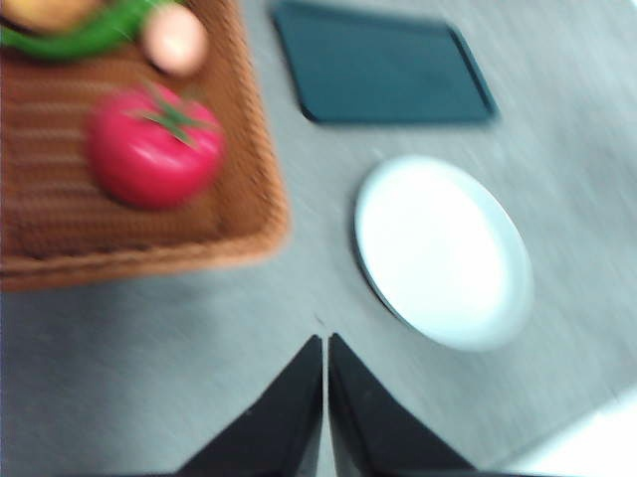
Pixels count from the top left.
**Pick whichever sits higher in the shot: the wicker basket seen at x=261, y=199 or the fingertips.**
the wicker basket seen at x=261, y=199

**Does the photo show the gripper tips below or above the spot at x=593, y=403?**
above

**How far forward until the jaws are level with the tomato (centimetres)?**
16.5 cm

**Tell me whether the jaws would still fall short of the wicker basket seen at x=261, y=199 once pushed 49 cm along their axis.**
nope

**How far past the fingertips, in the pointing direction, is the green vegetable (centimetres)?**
26.1 cm

